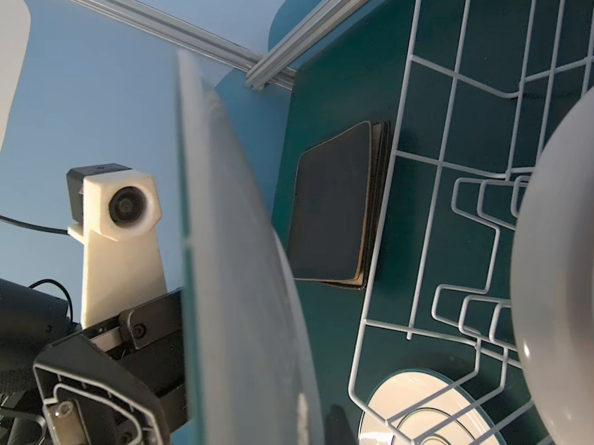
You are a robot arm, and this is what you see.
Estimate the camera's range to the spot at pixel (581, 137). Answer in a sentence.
From the lens, the spot at pixel (581, 137) is about 14.3 centimetres away.
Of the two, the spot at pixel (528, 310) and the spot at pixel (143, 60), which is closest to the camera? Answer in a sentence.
Measured from the camera, the closer of the spot at pixel (528, 310) and the spot at pixel (143, 60) is the spot at pixel (528, 310).
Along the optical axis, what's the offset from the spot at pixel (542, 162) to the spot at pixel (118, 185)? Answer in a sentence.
The distance from the camera to the spot at pixel (118, 185) exceeds that to the spot at pixel (542, 162) by 4.6 centimetres.
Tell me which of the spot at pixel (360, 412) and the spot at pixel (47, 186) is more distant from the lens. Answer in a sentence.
Comparing how far the spot at pixel (360, 412) and the spot at pixel (47, 186) are from the camera, the farther is the spot at pixel (47, 186).
